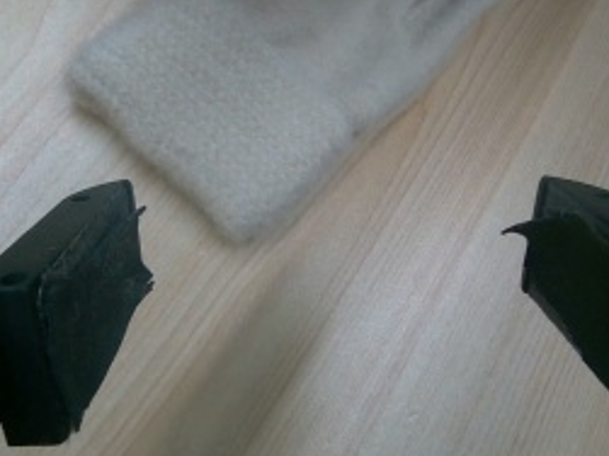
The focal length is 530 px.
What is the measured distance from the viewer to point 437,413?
0.16m

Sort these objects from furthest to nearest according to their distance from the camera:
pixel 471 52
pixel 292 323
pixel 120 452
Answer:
pixel 471 52 → pixel 292 323 → pixel 120 452

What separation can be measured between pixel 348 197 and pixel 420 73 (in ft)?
0.19

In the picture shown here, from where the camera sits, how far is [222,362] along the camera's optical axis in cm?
15.0

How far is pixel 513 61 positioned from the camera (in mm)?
205

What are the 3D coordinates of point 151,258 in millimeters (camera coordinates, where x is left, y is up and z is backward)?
(44, -9, -153)

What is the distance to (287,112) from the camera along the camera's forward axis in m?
0.17

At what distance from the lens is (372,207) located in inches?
6.85

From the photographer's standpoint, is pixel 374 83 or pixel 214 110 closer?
pixel 214 110

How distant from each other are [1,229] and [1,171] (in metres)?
0.02

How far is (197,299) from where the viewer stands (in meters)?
0.15

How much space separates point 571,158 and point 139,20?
162 millimetres

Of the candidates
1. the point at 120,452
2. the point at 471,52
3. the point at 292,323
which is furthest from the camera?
the point at 471,52

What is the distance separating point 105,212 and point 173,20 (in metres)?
0.10

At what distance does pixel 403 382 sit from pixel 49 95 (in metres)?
0.14

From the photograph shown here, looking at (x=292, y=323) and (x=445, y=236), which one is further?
(x=445, y=236)

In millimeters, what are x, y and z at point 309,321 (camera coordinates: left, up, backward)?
(-1, -28, -159)

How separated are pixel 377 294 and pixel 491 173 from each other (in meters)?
0.06

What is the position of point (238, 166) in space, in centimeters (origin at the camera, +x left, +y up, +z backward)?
(2.0, 1.9, -15.9)

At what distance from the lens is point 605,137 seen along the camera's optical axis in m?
0.20

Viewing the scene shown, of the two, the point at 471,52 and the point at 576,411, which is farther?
the point at 471,52

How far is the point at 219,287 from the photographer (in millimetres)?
155

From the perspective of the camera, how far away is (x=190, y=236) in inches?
6.19
